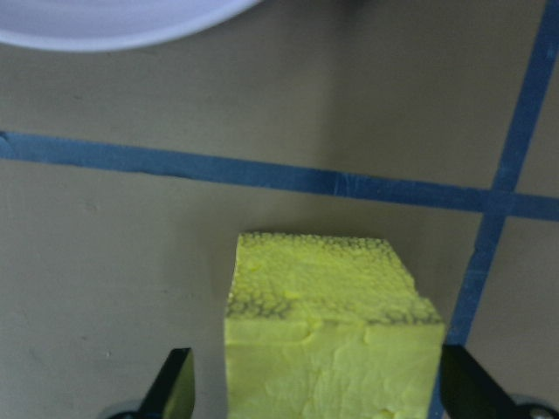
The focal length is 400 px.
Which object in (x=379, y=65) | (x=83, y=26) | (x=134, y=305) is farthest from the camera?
(x=134, y=305)

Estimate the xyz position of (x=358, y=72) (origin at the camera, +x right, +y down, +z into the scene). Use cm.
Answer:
(2.6, -4.8, 14.3)

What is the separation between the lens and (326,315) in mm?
109

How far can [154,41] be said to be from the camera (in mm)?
111

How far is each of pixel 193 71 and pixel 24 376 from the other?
15.0cm

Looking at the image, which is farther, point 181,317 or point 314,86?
point 181,317

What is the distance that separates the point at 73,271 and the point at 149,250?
0.105 ft

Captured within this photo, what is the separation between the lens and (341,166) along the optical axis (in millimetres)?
153

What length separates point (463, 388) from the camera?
0.125 meters

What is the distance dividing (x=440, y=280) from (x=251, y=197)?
0.285 feet

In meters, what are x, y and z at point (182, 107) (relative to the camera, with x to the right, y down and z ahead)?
(-0.036, -0.035, 0.143)

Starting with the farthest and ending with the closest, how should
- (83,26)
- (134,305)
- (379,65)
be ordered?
(134,305) > (379,65) > (83,26)

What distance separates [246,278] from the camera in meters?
0.126

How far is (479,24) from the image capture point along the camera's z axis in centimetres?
14.0

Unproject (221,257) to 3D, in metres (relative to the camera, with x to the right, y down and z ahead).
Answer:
(-0.025, 0.020, 0.162)

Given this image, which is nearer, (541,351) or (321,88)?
(321,88)

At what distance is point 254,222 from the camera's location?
158 millimetres

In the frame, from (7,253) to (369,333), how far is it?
0.461 ft

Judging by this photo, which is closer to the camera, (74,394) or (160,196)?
(160,196)

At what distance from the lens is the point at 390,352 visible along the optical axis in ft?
0.356

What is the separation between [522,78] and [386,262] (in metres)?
0.084

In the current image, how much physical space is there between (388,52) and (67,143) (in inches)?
4.67

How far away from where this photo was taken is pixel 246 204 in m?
0.156
